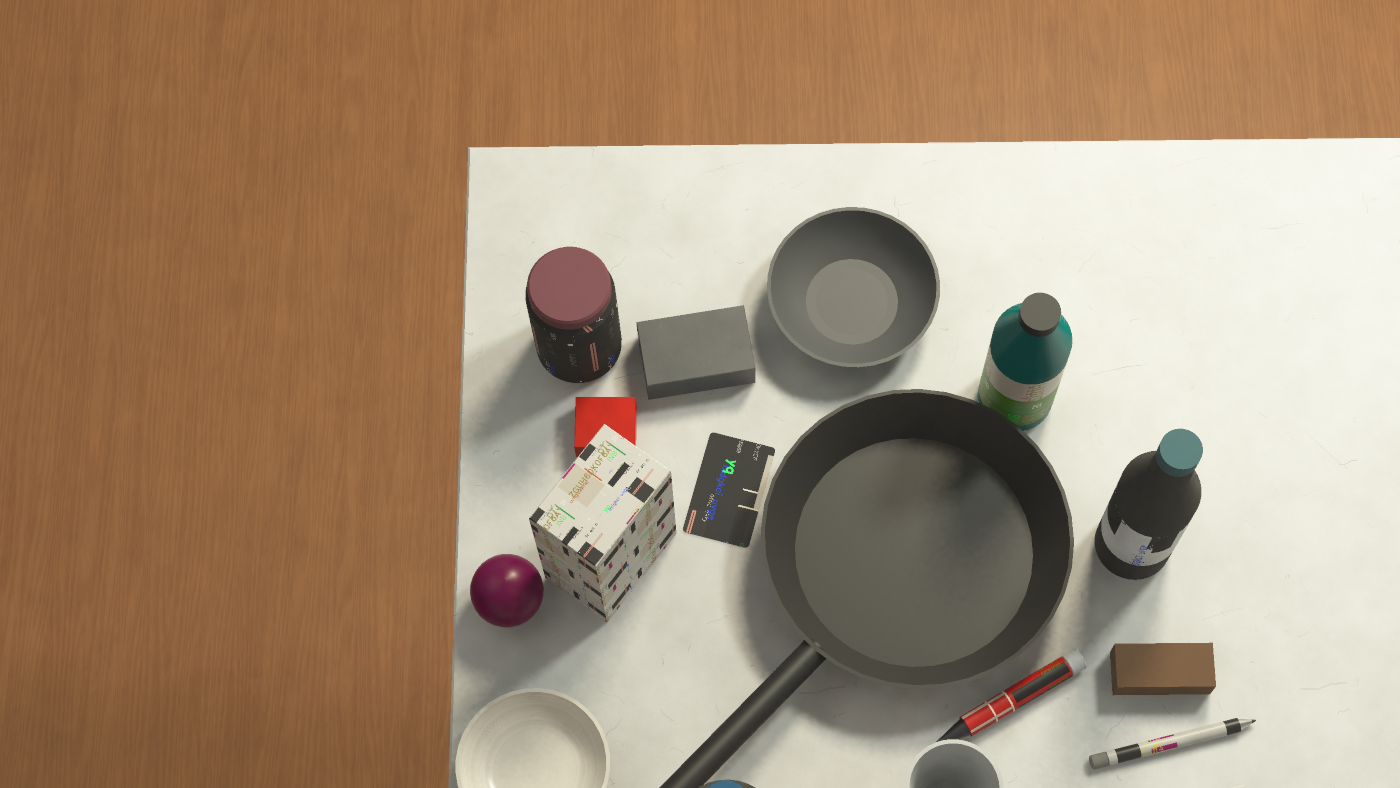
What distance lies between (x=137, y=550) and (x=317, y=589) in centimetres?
21.6

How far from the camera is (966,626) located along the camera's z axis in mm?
1929

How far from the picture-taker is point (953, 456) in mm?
1976

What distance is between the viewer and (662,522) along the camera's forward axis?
1.893m

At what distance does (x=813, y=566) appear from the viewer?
76.67 inches

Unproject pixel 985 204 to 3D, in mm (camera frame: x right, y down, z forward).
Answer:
(235, -156, 2054)

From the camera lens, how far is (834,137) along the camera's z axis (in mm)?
3045

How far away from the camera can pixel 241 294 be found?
298.8cm

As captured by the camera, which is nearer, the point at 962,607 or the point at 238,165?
the point at 962,607

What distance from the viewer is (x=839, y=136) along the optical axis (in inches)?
119.90

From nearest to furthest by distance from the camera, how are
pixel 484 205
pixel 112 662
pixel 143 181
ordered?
pixel 484 205
pixel 112 662
pixel 143 181

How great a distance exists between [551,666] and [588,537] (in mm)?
174

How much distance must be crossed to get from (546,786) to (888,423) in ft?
1.279

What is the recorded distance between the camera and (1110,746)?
190.0 cm

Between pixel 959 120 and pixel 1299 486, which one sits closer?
pixel 1299 486

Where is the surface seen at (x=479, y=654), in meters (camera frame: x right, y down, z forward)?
(-0.171, 0.202, 1.932)

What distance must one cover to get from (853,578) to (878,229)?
289mm
